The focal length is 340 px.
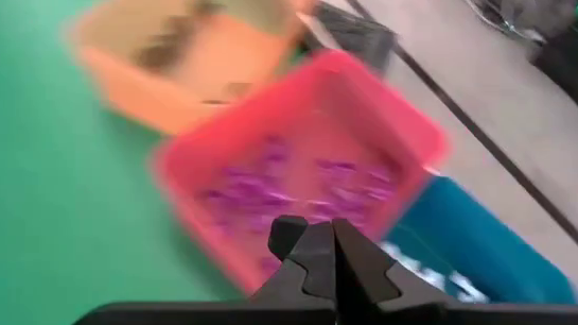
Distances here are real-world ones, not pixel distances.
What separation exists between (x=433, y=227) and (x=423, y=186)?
1.46 inches

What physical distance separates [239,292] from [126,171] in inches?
5.30

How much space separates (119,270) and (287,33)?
10.92 inches

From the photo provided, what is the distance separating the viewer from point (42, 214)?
0.821 ft

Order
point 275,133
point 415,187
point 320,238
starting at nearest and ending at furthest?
point 320,238 → point 415,187 → point 275,133

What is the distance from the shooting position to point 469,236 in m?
0.26

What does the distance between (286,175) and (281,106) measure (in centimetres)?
6.0

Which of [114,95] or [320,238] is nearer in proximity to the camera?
[320,238]

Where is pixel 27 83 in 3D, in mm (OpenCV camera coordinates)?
(-228, -69, 306)

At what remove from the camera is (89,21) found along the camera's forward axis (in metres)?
0.27

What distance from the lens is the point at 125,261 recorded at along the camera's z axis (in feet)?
0.80

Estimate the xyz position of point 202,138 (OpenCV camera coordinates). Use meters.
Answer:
(-0.063, -0.017, 0.252)

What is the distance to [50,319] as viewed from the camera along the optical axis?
215 mm

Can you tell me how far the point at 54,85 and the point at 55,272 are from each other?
172 mm

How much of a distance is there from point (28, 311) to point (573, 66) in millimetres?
2603

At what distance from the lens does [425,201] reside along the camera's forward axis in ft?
0.90

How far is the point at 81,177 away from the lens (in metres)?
0.27

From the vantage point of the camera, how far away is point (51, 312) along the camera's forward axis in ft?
0.71

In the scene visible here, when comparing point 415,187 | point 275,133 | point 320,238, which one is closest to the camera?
point 320,238

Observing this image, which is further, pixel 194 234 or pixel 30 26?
pixel 30 26

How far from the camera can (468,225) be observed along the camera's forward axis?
261 millimetres

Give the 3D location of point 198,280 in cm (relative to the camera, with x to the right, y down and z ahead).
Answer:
(-6.5, 8.5, 24.7)
